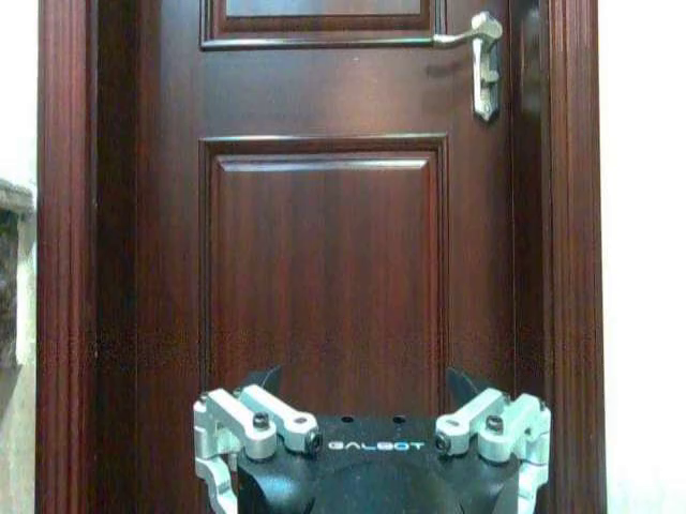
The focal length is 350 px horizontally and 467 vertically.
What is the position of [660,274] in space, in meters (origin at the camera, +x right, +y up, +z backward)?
(0.463, -0.013, -0.514)

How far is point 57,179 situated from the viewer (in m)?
0.508

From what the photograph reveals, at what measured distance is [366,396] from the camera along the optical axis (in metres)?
0.621

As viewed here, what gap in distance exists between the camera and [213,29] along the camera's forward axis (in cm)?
62.7

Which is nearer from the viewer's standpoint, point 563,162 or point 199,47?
point 563,162

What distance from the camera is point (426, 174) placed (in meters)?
0.621

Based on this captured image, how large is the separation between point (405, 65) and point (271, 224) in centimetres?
32.0

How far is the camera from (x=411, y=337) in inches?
24.42

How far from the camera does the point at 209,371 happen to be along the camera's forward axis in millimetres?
621

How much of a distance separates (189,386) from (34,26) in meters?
0.484

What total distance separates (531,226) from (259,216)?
45.6cm

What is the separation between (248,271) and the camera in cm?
62.6

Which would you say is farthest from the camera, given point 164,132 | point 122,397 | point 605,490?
point 164,132

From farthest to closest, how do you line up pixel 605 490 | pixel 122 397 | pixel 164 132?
pixel 164 132 → pixel 122 397 → pixel 605 490

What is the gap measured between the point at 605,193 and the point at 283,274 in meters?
0.518

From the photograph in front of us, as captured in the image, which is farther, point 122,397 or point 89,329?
point 122,397

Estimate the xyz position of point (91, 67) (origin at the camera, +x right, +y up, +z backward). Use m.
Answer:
(-0.386, 0.221, -0.524)

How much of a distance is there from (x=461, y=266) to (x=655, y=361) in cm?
29.3

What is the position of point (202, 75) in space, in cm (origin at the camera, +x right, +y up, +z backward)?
(-26.2, 25.3, -62.6)

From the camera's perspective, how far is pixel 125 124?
588mm

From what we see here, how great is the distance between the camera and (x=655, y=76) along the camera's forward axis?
516 millimetres

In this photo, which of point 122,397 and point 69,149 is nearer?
point 69,149

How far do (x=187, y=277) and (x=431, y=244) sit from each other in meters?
0.437
